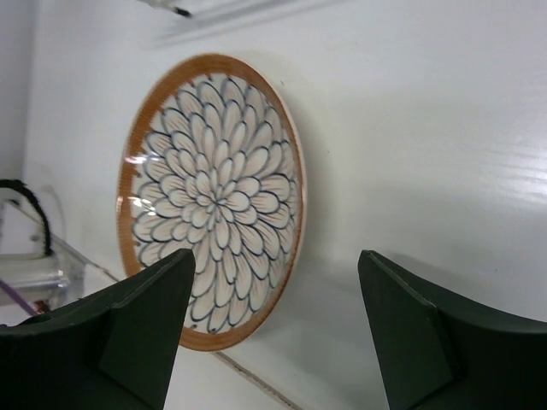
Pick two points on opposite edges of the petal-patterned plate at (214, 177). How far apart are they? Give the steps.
Real size ≈ 19.0 cm
Edge pixels: (211, 55), (211, 349)
Size in pixels = 349 - 55 = 294 px
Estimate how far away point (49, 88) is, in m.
0.537
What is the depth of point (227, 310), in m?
0.228
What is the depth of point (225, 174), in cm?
24.7
